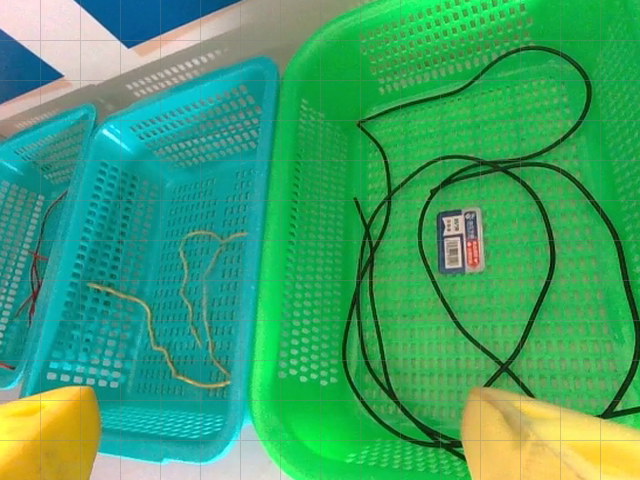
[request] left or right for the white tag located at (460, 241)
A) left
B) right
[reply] B)
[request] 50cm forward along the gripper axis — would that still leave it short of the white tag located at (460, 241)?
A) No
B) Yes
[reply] A)
